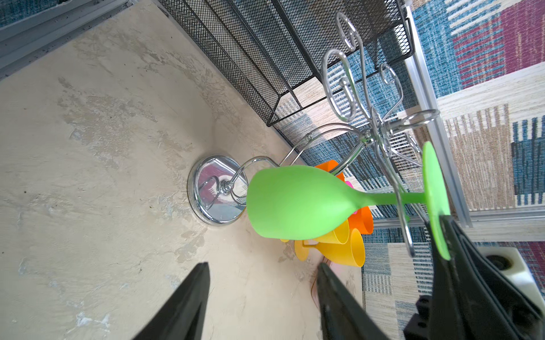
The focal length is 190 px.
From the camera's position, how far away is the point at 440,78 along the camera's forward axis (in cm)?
43.1

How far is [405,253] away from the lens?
810mm

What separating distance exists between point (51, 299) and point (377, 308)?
38.77 inches

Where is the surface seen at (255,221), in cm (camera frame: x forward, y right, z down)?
(21.5, -1.0, 5.9)

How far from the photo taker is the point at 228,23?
1.435 ft

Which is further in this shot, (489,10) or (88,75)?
(489,10)

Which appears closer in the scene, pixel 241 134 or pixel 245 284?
pixel 245 284

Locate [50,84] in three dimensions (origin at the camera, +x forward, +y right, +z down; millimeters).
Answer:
(270, -303, -107)

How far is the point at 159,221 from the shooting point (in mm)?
325

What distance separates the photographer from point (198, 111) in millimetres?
435

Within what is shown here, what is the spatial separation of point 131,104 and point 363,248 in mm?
592

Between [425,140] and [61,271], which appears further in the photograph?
[425,140]

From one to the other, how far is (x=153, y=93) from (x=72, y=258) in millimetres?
279

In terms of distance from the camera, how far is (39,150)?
0.810 feet

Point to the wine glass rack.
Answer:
[220,188]

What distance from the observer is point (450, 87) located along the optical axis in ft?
1.440

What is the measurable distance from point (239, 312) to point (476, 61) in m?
0.682

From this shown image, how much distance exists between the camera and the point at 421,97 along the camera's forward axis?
1.384 ft
